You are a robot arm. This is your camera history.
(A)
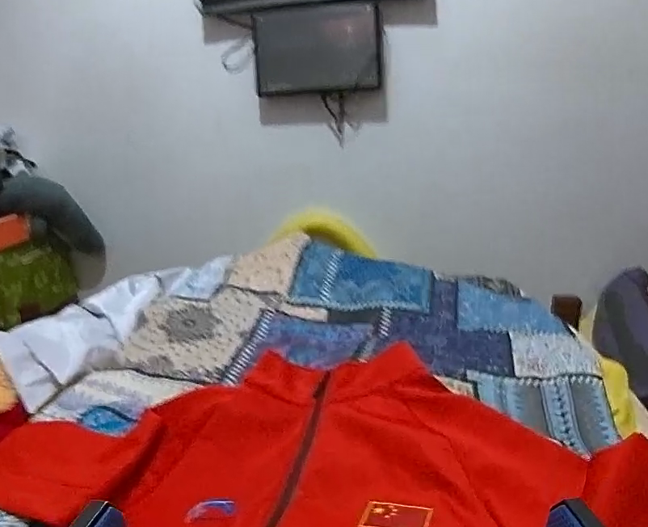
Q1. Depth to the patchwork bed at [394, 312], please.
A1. Approximately 0.85 meters.

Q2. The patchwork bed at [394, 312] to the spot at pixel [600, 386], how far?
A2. Around 0.38 meters, point to point.

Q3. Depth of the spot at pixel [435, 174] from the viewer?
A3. The camera is 1.63 meters from the spot at pixel [435, 174].

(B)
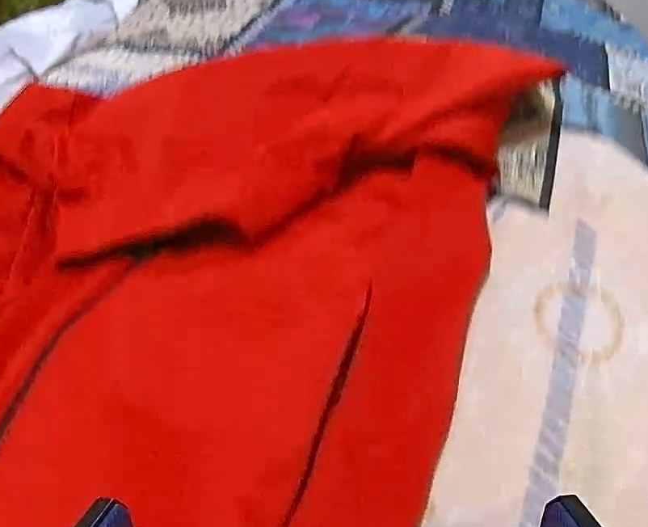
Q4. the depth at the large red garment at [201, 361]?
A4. Somewhere near 0.24 meters.

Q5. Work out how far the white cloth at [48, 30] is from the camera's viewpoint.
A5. That's 0.62 meters.

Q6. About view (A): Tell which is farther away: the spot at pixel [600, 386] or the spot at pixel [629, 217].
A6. Farther: the spot at pixel [629, 217]

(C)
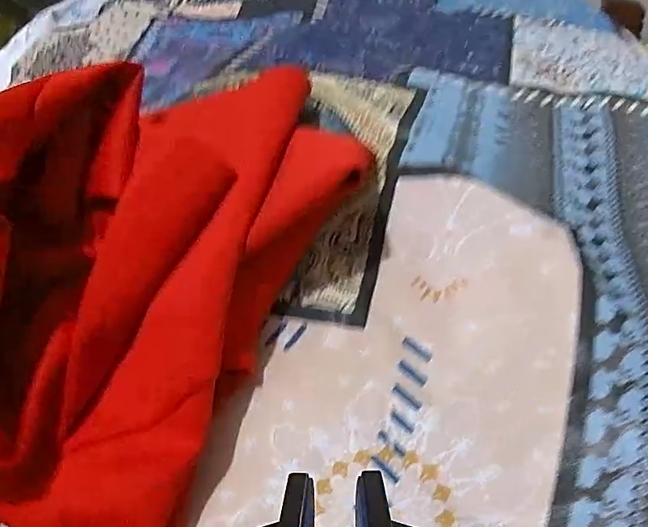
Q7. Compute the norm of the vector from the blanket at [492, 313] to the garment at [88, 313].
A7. I'd say 0.17 meters.

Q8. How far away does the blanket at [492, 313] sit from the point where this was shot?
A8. It's 0.19 meters away.

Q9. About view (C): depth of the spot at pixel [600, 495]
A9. Approximately 0.13 meters.

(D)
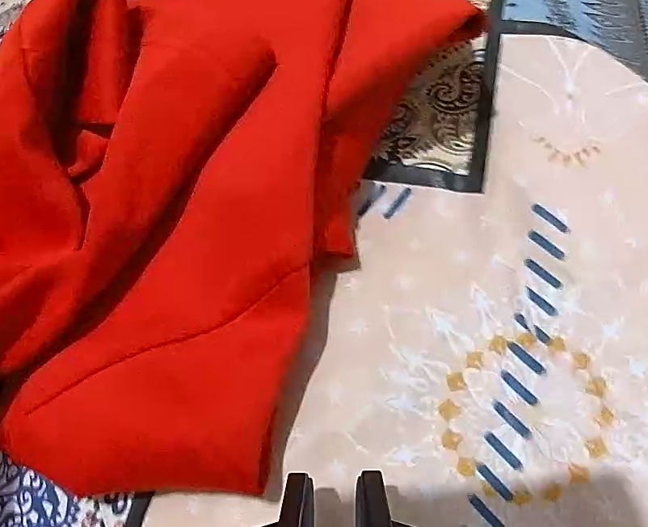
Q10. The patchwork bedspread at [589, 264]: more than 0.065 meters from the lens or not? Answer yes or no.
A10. yes

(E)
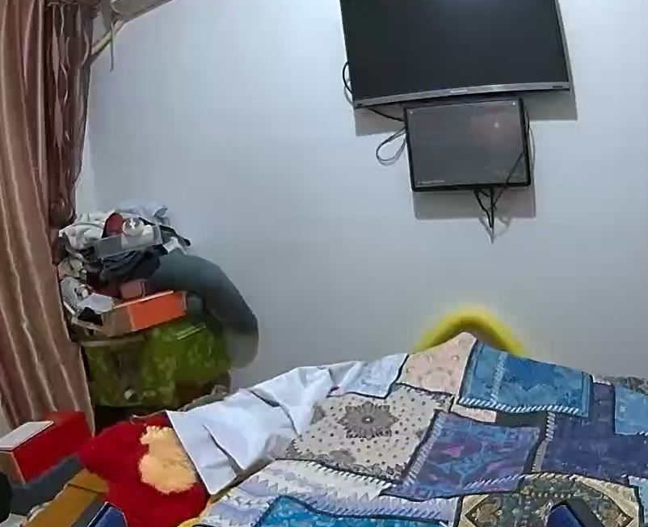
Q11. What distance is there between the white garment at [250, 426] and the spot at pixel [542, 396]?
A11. About 0.56 meters.

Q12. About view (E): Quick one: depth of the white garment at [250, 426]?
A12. Depth: 0.89 meters.

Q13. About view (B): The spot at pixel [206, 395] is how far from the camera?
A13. 0.22 meters from the camera.

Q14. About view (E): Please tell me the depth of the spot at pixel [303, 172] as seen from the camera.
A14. I'd say 1.87 meters.

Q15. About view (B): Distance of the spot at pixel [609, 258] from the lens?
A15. 0.27 meters.

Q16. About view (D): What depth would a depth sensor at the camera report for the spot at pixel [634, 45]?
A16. That's 0.21 meters.

